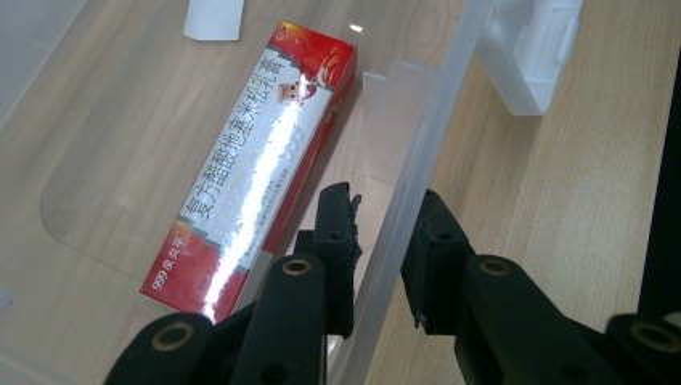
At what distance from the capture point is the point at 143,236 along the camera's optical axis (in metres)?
0.180

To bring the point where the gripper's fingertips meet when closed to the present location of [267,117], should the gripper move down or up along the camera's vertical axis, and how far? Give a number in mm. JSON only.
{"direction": "up", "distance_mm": 44}

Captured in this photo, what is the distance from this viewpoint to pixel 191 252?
16.1 cm

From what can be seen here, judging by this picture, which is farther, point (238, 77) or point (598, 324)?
point (238, 77)

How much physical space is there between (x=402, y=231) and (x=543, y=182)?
0.416 feet

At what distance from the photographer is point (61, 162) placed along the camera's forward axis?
0.638 feet

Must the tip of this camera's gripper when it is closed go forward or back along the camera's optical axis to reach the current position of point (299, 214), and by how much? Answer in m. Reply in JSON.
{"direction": "forward", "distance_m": 0.063}

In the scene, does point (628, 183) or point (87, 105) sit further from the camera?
point (87, 105)

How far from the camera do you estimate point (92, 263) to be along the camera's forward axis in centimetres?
18.0

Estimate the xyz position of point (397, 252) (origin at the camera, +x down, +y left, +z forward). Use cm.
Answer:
(1.4, -1.3, 8.2)

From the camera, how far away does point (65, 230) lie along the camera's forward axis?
18.5 cm

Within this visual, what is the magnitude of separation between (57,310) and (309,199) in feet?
0.461

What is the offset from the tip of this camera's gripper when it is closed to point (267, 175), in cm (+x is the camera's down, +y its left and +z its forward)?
(-1.5, 4.4, 5.0)

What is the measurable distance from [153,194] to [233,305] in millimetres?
79

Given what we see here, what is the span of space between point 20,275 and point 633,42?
352 mm

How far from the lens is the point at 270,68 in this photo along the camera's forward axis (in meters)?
0.175

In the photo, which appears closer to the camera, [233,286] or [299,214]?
[233,286]

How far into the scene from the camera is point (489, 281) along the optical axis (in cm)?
6.7

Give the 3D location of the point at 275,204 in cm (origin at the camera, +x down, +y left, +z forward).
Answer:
(0.5, 3.0, 16.1)

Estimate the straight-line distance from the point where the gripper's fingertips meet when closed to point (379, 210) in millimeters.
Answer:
63

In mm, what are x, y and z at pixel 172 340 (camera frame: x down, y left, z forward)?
(24, 27, 56)

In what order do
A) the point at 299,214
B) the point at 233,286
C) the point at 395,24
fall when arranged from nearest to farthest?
1. the point at 233,286
2. the point at 299,214
3. the point at 395,24

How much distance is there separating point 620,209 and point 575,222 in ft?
0.077

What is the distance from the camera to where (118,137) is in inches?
7.65

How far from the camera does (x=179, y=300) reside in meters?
0.157

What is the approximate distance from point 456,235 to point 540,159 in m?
0.127

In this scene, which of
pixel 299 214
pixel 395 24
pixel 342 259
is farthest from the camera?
pixel 395 24
